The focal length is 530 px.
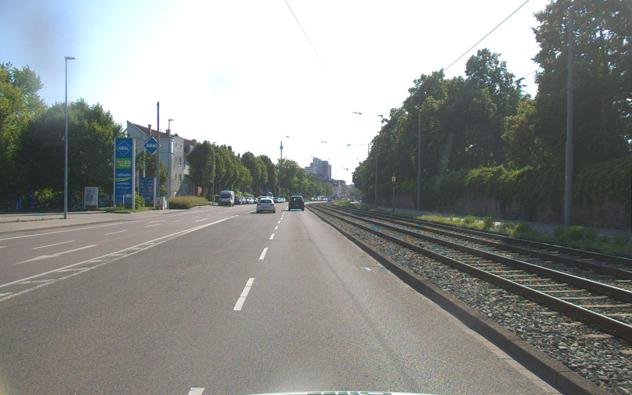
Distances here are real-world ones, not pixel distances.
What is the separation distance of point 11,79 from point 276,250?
6137 cm

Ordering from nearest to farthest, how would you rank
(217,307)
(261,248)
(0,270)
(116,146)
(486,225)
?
(217,307) < (0,270) < (261,248) < (486,225) < (116,146)

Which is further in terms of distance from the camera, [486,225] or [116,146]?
[116,146]

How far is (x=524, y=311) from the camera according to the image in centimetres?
707

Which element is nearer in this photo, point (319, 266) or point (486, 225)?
point (319, 266)

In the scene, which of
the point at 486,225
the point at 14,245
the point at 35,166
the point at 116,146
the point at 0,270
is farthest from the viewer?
the point at 35,166

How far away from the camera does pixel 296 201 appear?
5917 cm

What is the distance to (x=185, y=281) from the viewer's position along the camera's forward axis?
9.61 m

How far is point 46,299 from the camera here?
7806 millimetres

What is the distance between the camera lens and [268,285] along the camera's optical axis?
9.29m

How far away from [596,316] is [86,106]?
6514 centimetres

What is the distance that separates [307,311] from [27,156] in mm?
58588

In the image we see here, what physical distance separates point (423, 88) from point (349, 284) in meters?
62.2

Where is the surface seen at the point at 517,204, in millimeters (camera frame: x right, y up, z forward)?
(12727, -660, 34370)

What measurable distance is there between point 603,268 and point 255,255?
8.25 metres

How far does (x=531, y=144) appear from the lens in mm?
31768

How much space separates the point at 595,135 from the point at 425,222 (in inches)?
415

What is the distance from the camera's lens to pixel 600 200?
82.5ft

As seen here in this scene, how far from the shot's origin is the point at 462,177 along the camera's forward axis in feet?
145

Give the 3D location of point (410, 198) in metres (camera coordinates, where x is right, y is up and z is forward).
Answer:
(10.82, -0.46, 64.63)

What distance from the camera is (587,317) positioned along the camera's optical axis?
6868mm

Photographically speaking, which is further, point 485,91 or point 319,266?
point 485,91

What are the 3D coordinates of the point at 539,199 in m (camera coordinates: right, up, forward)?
(12.75, -0.28, 31.08)
